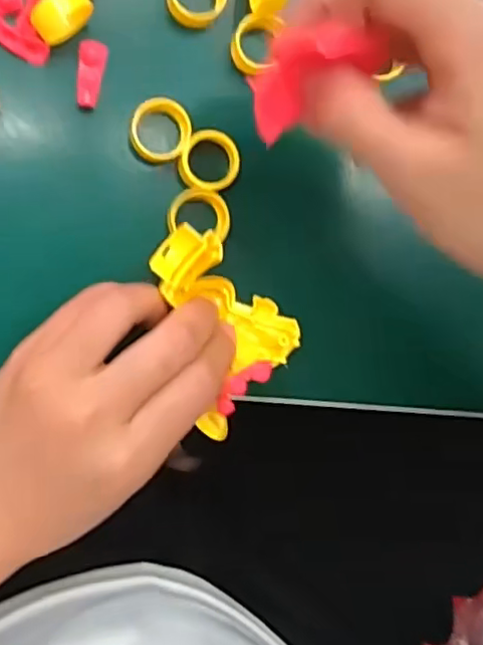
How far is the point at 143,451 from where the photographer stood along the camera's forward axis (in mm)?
223

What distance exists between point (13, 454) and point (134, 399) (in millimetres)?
49

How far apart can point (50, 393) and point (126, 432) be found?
0.030 meters

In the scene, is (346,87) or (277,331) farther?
(277,331)

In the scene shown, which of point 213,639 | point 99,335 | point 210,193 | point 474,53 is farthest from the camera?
point 213,639

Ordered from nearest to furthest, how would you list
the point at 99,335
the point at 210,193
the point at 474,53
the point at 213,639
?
the point at 474,53 → the point at 99,335 → the point at 210,193 → the point at 213,639

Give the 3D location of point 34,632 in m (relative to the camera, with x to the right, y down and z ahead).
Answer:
(-0.107, 0.154, 0.328)

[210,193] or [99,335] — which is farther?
[210,193]

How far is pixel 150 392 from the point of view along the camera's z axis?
22.2cm

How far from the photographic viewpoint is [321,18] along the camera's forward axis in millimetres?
185

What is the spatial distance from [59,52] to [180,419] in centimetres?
16.1

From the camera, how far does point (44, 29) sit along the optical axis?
0.762 ft

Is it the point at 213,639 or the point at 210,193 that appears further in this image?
the point at 213,639

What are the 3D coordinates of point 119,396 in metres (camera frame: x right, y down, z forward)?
(-0.043, 0.025, 0.218)

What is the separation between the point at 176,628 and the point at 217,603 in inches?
1.56

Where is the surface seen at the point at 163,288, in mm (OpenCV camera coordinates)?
(-32, -14, 246)

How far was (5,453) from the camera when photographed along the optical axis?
0.224 m

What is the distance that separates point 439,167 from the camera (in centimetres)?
18.3

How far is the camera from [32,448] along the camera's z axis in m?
0.217

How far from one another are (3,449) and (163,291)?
8.3 centimetres

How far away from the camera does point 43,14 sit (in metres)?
0.228

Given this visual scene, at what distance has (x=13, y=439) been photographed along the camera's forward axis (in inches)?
8.77

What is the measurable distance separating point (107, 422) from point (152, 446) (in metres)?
0.018
